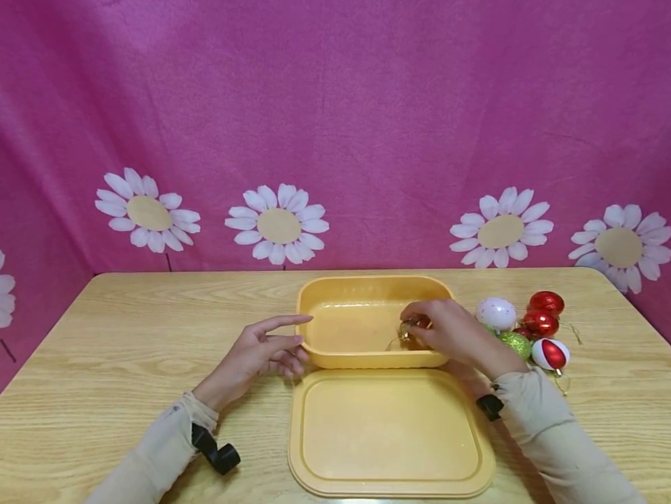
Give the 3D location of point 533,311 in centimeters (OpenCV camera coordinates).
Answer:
(31.2, 10.5, 56.9)

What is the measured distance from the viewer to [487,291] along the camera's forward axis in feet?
2.137

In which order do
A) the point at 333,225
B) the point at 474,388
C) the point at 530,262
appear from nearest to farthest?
the point at 474,388
the point at 333,225
the point at 530,262

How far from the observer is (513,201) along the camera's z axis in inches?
23.88

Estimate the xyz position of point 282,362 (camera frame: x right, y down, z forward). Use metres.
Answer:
(-0.077, 0.177, 0.501)

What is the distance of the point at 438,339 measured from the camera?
0.454 meters

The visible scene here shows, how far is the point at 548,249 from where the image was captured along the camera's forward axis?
67.3 cm

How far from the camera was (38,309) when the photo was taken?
0.546 meters

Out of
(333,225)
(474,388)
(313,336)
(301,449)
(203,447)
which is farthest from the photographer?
(333,225)

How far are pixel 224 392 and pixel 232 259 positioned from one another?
1.044 feet

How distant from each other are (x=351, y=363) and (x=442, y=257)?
303 mm

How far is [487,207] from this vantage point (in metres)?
0.605

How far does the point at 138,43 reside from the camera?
0.398 m

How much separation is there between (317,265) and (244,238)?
0.504 ft

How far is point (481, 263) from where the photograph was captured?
27.20 inches

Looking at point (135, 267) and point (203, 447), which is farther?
point (135, 267)

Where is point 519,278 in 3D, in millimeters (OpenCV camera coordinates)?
(345, 56, 678)

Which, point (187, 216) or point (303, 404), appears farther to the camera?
point (187, 216)

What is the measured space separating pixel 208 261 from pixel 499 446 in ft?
1.860

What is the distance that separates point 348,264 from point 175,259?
33.8 cm

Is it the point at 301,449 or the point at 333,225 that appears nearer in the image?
the point at 301,449

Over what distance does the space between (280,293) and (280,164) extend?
25.7 centimetres

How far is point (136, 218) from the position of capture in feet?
1.981
